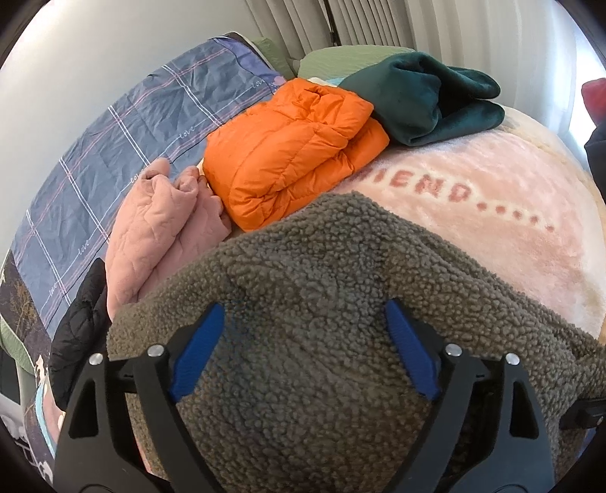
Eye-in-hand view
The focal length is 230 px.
what is distance between point (319,335) and point (204,333)
Use cm. Answer: 5.7 cm
At what distance from the camera does point (370,46) appear? Use cm. Answer: 63.1 cm
Depth to point (484,210), please. Use cm. Answer: 16.1 cm
What is the range offset of point (190,140) behind point (483,252)? Use cm. Answer: 61.6 cm
From where this photo was taken, how far away is point (222,282)? Use cm. Answer: 12.5 cm
